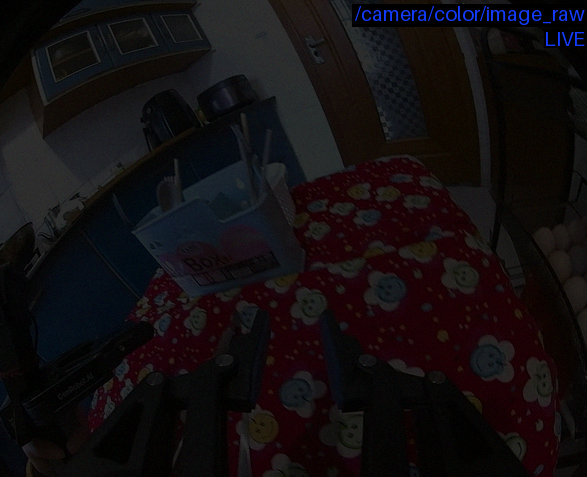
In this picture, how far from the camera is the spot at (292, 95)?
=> approx. 121.6 centimeters
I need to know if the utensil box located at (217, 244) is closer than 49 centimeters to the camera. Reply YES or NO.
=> YES
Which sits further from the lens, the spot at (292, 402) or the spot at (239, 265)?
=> the spot at (239, 265)
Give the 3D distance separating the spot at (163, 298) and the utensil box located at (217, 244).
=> approx. 21.6 centimeters
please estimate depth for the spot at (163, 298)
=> approx. 36.3 centimeters
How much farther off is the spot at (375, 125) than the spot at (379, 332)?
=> approx. 97.3 centimeters
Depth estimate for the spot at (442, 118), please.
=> approx. 94.7 centimeters
